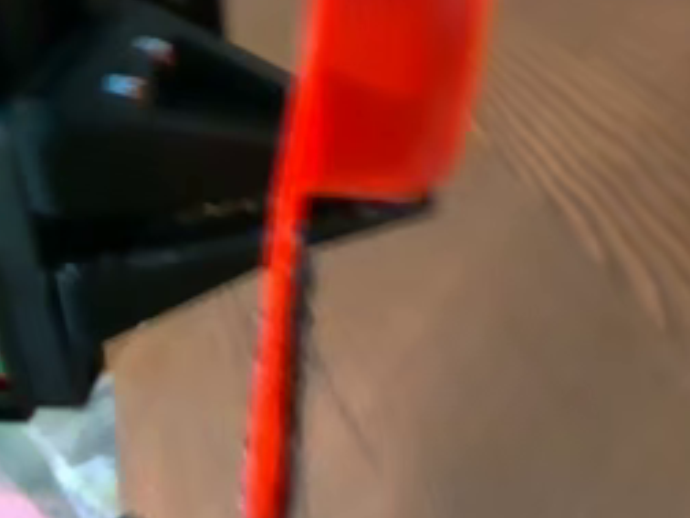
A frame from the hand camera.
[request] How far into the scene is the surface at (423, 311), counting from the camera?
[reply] 0.577 m
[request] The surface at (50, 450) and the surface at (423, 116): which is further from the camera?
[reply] The surface at (50, 450)
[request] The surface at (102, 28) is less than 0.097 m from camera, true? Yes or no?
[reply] No
